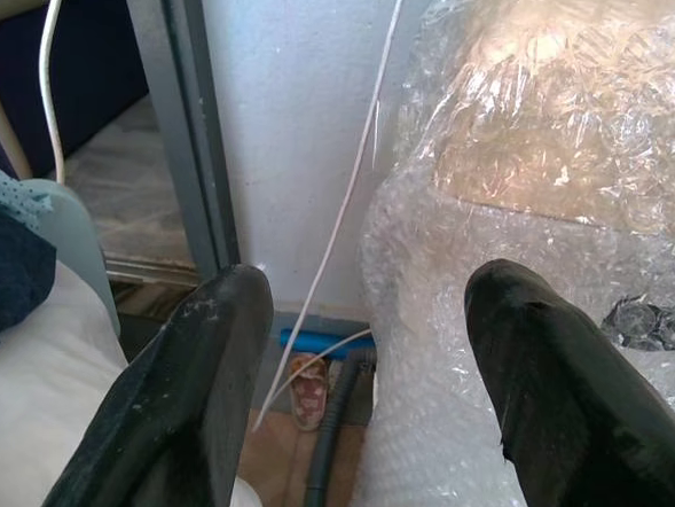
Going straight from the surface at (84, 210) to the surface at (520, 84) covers 449 millimetres.
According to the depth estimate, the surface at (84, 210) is 462 millimetres from the camera.
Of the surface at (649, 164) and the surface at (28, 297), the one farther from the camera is the surface at (28, 297).
